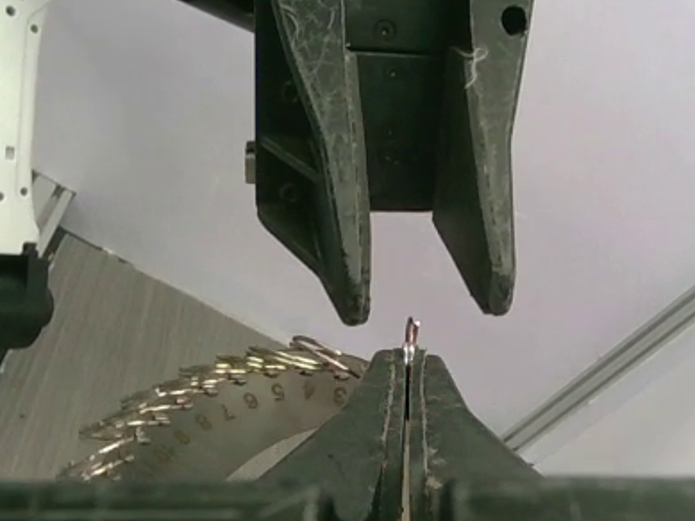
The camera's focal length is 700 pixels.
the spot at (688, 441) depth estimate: 84.1 cm
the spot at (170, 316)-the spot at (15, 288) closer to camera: the spot at (15, 288)
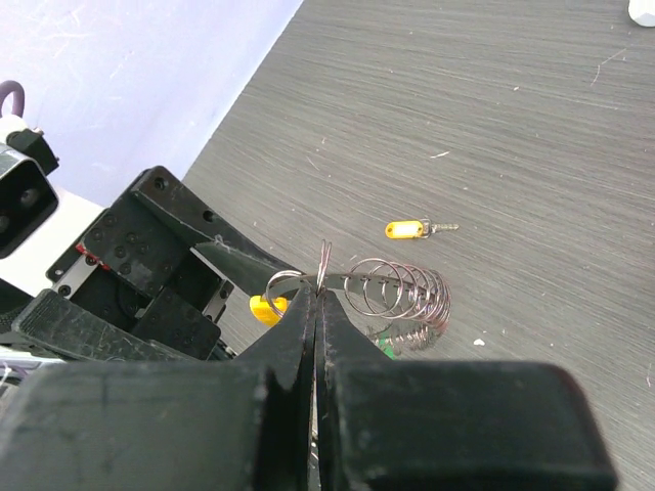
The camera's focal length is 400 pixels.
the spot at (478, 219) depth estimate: 46.7 cm
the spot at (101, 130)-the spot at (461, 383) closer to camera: the spot at (461, 383)
